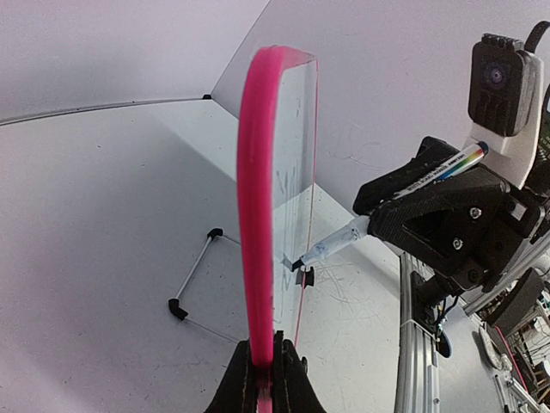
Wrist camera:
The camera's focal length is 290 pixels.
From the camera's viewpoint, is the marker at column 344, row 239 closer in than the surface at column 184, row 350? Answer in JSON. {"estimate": true}
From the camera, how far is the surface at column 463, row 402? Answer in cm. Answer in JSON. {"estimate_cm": 41.0}
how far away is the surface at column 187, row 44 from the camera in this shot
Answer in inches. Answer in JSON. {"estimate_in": 23.3}
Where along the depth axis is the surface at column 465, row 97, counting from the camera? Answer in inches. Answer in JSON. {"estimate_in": 23.1}
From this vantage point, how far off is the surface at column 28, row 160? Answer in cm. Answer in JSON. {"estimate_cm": 29.8}
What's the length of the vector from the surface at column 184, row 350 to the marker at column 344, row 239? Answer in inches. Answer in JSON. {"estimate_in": 8.6}
